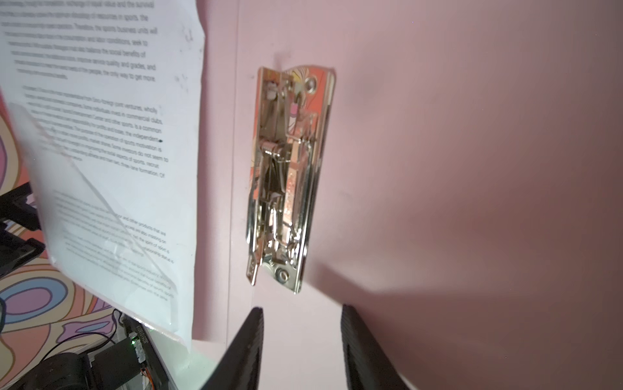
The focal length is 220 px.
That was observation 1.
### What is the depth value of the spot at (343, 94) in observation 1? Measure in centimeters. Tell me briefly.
7.7 cm from the camera.

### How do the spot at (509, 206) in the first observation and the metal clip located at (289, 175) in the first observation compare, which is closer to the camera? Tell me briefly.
The spot at (509, 206) in the first observation.

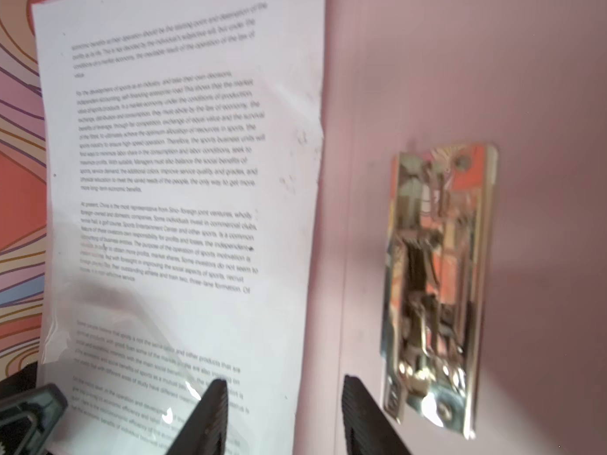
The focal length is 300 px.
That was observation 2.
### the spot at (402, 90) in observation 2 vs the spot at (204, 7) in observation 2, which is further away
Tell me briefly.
The spot at (204, 7) in observation 2, I'd say.

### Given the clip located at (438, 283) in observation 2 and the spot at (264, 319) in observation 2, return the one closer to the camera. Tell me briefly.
It looks like the clip located at (438, 283) in observation 2 is nearer.

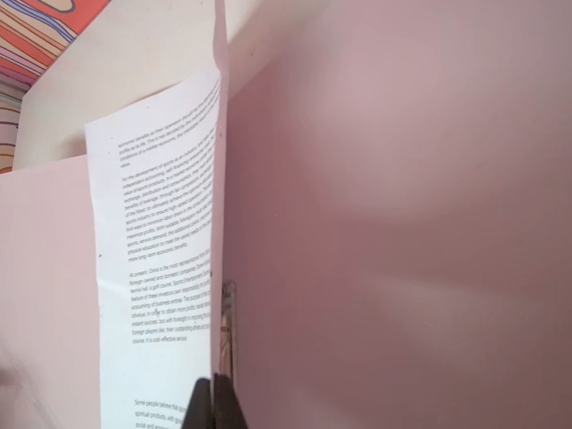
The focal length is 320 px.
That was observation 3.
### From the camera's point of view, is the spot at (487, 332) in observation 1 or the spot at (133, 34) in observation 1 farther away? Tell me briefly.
I'd go with the spot at (133, 34) in observation 1.

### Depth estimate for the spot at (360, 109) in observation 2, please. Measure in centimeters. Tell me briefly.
Depth: 13.8 cm.

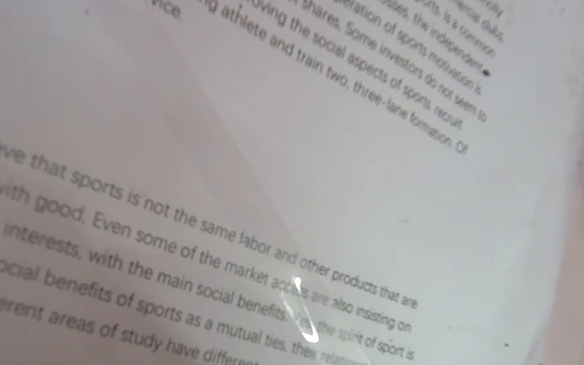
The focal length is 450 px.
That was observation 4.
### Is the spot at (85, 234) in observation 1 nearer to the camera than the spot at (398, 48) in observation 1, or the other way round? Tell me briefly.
The nearer one is the spot at (398, 48) in observation 1.

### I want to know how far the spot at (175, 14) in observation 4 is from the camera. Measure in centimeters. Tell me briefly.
Maybe 10.2 cm.

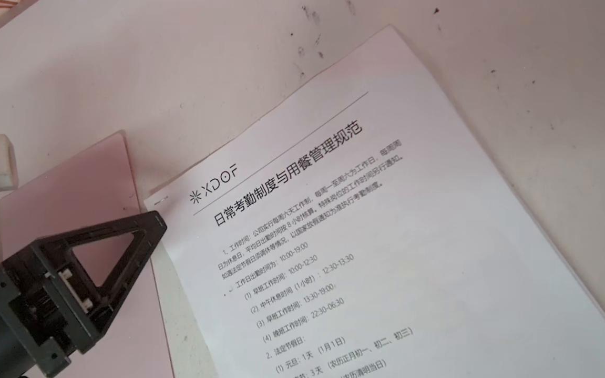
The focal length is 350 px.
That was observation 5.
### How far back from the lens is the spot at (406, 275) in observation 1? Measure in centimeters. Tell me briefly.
I'd say 7.8 cm.

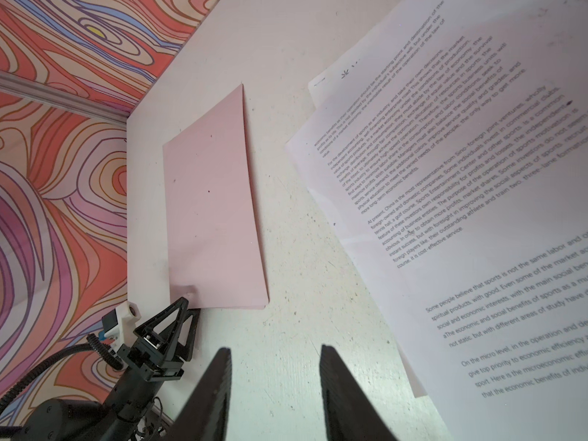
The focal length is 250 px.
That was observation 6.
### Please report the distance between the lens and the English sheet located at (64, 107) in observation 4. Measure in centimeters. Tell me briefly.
It's about 8.8 cm away.

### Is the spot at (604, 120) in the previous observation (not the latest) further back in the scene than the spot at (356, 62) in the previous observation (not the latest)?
Nope

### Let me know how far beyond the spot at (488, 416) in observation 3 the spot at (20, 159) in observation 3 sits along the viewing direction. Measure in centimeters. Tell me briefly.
It's 32.4 cm farther away.

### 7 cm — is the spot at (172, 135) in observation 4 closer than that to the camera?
Nope

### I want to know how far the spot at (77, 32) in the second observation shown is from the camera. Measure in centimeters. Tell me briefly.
Somewhere near 19.5 cm.

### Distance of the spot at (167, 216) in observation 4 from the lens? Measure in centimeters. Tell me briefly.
9.6 cm from the camera.

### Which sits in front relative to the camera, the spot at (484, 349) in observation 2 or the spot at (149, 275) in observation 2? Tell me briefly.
The spot at (484, 349) in observation 2 sits closer.

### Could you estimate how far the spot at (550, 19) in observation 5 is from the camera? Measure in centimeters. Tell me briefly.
I'd say 22.6 cm.

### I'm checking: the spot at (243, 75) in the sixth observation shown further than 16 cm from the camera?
Yep

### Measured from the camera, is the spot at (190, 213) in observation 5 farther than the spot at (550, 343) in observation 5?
Yep

